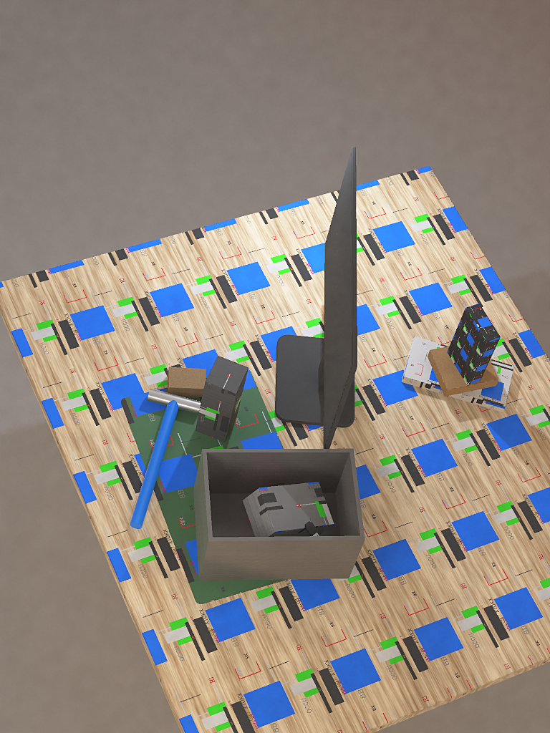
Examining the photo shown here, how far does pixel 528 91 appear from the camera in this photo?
529.8 cm

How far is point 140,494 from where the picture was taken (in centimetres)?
324.8

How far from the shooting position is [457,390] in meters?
3.48

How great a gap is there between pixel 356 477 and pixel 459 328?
1.494 ft

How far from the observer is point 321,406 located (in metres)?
3.44

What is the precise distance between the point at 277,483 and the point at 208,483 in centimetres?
21.3

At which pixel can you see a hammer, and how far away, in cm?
(160, 447), 330.9 cm

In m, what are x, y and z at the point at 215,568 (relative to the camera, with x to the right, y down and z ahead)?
(-0.114, 0.390, 3.145)

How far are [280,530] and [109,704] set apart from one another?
3.517 ft

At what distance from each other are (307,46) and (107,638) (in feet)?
7.11

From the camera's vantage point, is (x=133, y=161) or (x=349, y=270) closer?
(x=349, y=270)

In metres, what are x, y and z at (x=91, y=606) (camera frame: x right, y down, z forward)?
(-0.462, 0.604, 4.090)

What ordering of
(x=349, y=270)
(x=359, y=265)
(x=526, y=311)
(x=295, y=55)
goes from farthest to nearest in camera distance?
1. (x=295, y=55)
2. (x=526, y=311)
3. (x=359, y=265)
4. (x=349, y=270)

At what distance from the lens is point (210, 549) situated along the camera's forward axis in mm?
3076

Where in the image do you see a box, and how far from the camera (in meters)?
[186,381], 3.395 meters

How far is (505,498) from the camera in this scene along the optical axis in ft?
11.12

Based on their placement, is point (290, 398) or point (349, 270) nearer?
point (349, 270)

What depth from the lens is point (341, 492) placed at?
326.9cm

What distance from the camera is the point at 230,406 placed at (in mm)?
3253
